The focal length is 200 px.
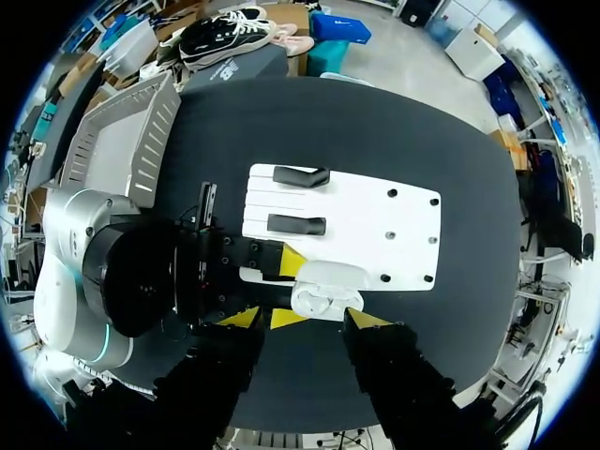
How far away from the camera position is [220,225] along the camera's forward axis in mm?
260

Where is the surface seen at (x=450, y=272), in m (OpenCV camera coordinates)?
(0.257, 0.065, 0.274)

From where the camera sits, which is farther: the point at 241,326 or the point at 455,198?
the point at 455,198

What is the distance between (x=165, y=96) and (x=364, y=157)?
1.123 ft

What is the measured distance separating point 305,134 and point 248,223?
15.3 centimetres

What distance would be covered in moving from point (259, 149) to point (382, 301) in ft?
0.950

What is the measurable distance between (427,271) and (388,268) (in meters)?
0.073

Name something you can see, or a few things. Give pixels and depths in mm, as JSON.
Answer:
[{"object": "case", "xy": [327, 288], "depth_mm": 123}]

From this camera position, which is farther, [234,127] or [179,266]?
[234,127]

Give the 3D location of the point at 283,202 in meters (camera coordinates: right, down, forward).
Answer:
(-0.027, -0.044, 0.256)

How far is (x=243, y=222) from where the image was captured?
261mm

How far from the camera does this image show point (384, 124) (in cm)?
27.1

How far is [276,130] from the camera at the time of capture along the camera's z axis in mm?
264

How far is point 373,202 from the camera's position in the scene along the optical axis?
0.261 m

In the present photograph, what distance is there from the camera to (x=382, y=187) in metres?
0.261

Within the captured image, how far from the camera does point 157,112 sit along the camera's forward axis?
0.653ft

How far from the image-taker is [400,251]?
0.860 feet

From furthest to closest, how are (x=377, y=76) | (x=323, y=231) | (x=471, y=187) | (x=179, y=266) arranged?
(x=377, y=76) → (x=471, y=187) → (x=323, y=231) → (x=179, y=266)
